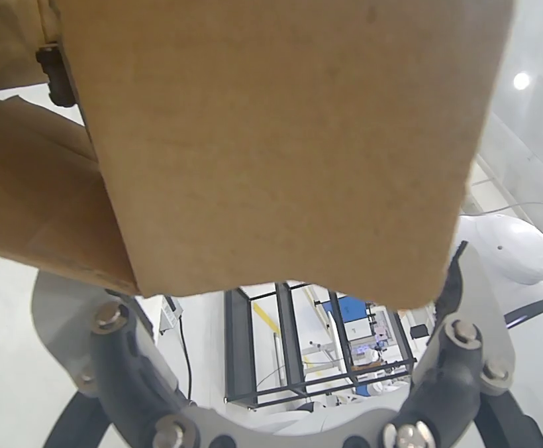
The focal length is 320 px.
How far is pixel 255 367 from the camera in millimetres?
2356

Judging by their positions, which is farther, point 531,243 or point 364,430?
point 531,243

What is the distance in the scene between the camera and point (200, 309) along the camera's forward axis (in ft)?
6.458

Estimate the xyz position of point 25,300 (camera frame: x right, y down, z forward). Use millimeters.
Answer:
(-211, 65, 276)

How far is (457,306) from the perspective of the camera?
0.089m

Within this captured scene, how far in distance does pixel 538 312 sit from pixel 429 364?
39.4 centimetres

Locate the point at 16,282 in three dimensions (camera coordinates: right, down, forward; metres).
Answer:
(-0.216, 0.049, 0.272)

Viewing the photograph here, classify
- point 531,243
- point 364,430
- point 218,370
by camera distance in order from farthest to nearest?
point 218,370 → point 531,243 → point 364,430

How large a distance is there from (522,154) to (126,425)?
533.7 cm

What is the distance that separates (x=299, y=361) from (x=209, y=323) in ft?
2.066

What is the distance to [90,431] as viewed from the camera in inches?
2.93

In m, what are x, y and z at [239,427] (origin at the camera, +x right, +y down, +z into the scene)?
(-0.006, 0.040, 0.061)

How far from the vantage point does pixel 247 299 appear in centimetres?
247.1

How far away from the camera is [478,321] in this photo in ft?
0.274

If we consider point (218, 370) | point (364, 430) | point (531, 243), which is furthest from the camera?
point (218, 370)

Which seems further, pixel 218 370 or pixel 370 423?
pixel 218 370

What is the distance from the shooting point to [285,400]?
2.026 m

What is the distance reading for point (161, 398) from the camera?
67 millimetres

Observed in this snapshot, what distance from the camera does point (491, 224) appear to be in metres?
0.425

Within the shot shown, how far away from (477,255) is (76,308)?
0.406 ft

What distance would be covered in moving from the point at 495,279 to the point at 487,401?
0.440 m

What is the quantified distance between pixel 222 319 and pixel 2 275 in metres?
2.058
